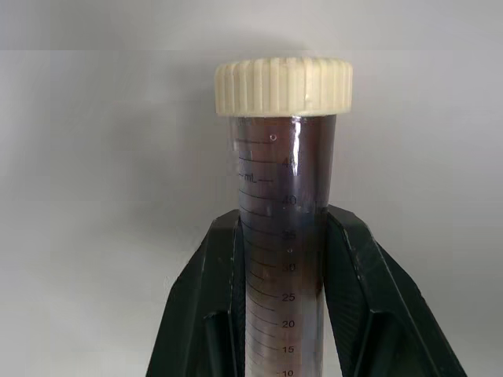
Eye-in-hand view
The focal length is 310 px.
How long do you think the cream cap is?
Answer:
3.1 cm
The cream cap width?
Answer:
1.2 cm
